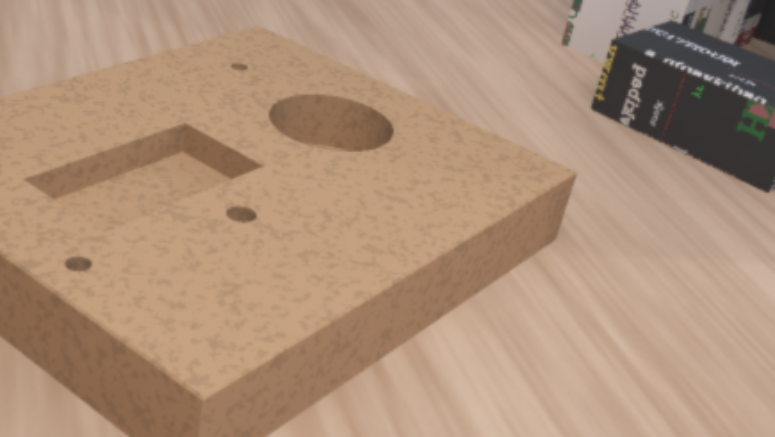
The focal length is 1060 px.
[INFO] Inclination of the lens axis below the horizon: 30 deg
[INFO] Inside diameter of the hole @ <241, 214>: 7 mm
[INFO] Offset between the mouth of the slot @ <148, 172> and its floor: 8 mm
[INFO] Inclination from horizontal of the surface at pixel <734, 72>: 0 deg
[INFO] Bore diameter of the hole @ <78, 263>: 5 mm
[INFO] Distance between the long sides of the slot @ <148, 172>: 26 mm
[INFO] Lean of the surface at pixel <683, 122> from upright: 0 deg
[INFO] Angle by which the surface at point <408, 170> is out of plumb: 90 deg
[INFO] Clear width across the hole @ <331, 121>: 33 mm
